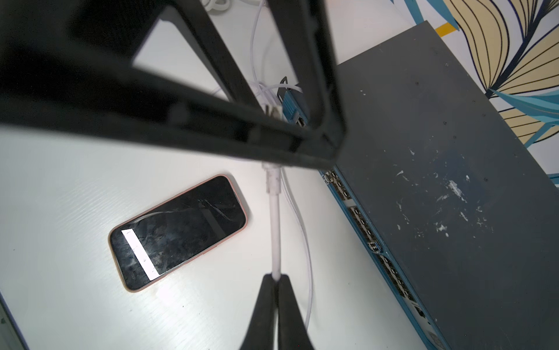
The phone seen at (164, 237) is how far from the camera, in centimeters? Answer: About 23.2 cm.
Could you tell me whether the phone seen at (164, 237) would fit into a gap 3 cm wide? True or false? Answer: False.
